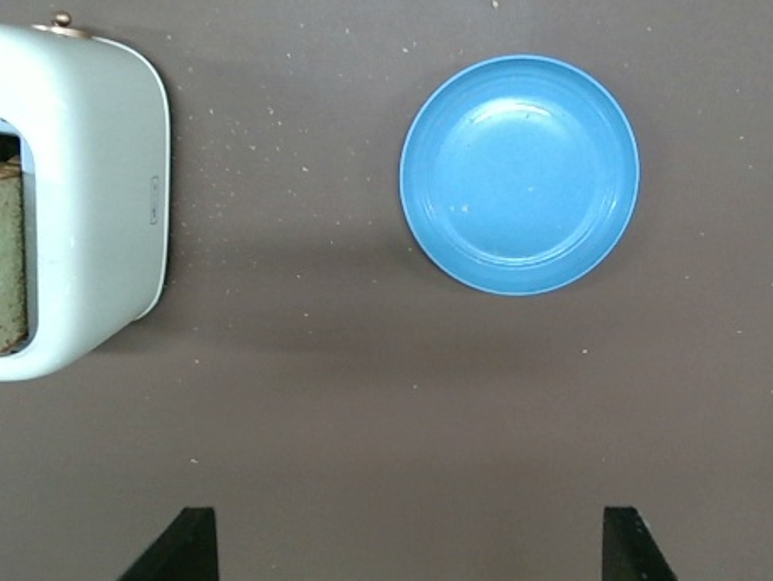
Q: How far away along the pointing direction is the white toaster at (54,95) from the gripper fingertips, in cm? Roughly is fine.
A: 23 cm
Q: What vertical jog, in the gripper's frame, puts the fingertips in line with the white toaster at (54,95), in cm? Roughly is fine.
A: Up: 15 cm
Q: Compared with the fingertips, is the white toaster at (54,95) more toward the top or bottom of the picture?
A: Top
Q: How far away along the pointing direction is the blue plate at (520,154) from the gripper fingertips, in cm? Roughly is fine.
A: 40 cm
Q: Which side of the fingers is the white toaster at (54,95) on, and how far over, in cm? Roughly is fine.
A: Left: 22 cm
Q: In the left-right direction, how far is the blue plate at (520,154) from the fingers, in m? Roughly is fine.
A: Right: 0.07 m
